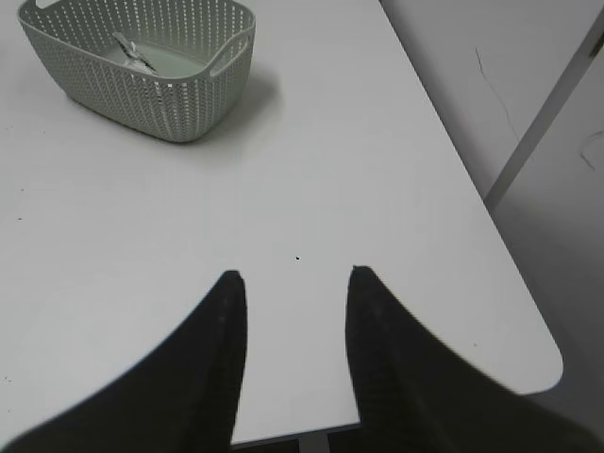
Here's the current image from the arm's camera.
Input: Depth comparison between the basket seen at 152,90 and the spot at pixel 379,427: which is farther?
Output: the basket seen at 152,90
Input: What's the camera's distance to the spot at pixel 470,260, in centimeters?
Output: 40.8 cm
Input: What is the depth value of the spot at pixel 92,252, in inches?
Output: 15.2 in
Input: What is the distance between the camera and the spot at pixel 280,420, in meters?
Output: 0.317 m
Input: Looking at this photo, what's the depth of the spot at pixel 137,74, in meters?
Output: 0.391 m
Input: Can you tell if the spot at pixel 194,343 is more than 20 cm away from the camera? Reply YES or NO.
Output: NO
